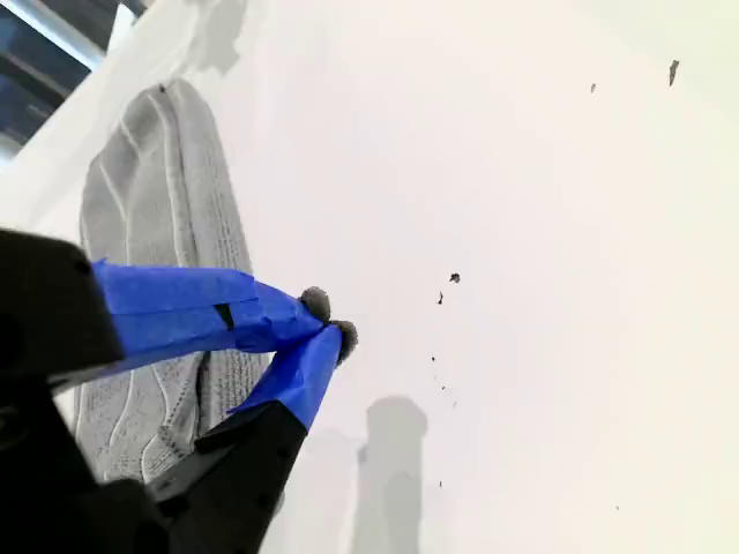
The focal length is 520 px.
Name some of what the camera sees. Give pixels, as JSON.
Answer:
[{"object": "towel", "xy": [157, 186]}]

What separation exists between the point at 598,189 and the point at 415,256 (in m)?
0.068

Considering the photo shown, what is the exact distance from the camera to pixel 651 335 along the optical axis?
13.8cm

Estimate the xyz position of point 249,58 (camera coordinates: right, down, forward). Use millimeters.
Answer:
(-89, -157, 377)

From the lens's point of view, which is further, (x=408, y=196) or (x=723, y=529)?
(x=408, y=196)

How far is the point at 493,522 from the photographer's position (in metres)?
0.141

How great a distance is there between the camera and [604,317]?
0.147 m

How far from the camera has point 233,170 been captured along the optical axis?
1.058 feet

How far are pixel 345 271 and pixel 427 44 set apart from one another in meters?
0.122

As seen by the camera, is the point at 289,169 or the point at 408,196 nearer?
the point at 408,196

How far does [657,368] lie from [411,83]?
0.173m

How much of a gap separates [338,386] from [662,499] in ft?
0.359

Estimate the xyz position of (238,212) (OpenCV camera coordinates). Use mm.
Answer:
(-77, -36, 297)

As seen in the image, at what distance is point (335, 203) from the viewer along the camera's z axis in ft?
0.809

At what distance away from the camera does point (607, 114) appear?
174 millimetres

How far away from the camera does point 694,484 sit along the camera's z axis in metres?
0.119

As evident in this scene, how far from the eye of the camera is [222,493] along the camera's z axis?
8.1 cm

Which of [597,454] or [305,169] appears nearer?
[597,454]
